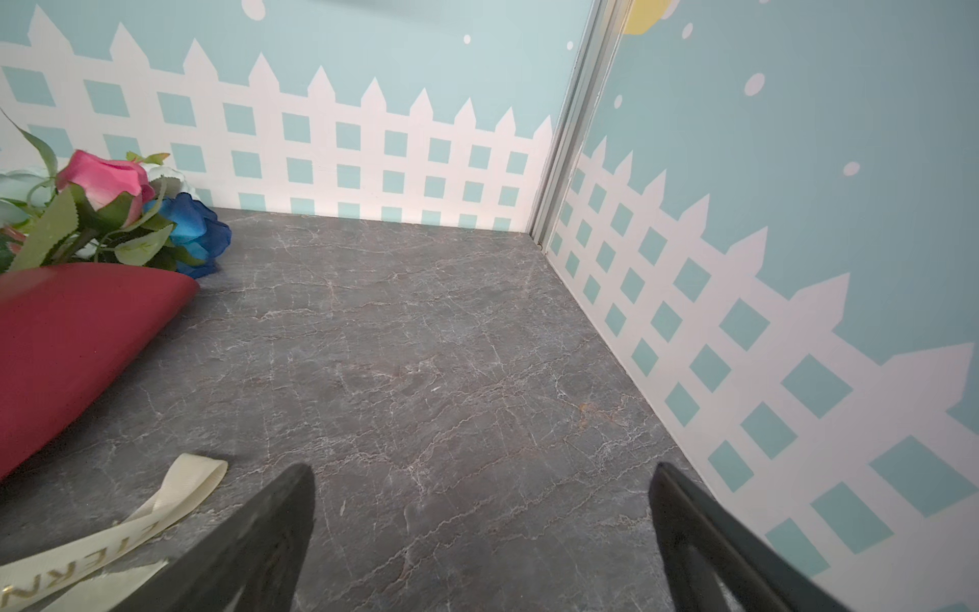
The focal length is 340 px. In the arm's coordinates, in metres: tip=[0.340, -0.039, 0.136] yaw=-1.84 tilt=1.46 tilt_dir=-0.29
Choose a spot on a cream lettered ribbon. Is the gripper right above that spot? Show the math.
Cream lettered ribbon: at (97, 546)
Where the gripper would land: below the picture
Error right in the picture ≈ -0.156 m
Error up in the picture ≈ 0.022 m
Picture right, in the arm's axes = (cos(yaw), sin(yaw)) = (cos(-1.84), sin(-1.84)) = (-0.266, -0.964)
Picture up, in the arm's axes = (-sin(yaw), cos(yaw)) = (0.964, -0.266)
Move = error right * picture right + error up * picture up = -0.156 * (-0.266, -0.964) + 0.022 * (0.964, -0.266) = (0.063, 0.145) m
Goal = tip + move = (0.340, -0.039) + (0.063, 0.145) = (0.403, 0.106) m
Distance to move = sqrt(0.063^2 + 0.145^2) = 0.158 m
Lined up (within 0.02 m)? 0.158 >= 0.02, so no
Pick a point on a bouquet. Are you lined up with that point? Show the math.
Bouquet: at (110, 211)
Where the gripper would land: below the picture
Error right in the picture ≈ -0.272 m
Error up in the picture ≈ 0.199 m
Picture right, in the arm's axes = (cos(yaw), sin(yaw)) = (cos(-1.84), sin(-1.84)) = (-0.266, -0.964)
Picture up, in the arm's axes = (-sin(yaw), cos(yaw)) = (0.964, -0.266)
Move = error right * picture right + error up * picture up = -0.272 * (-0.266, -0.964) + 0.199 * (0.964, -0.266) = (0.264, 0.209) m
Goal = tip + move = (0.340, -0.039) + (0.264, 0.209) = (0.604, 0.170) m
Distance to move = sqrt(0.264^2 + 0.209^2) = 0.337 m
Lined up (within 0.02 m)? 0.337 >= 0.02, so no
